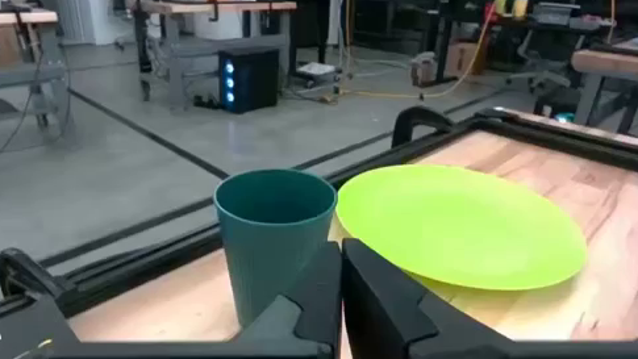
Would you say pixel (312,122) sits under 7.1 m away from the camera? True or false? True
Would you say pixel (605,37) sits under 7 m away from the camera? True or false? True
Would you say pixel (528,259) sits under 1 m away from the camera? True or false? True
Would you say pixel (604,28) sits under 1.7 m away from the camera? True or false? False
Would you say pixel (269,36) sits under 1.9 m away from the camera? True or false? False
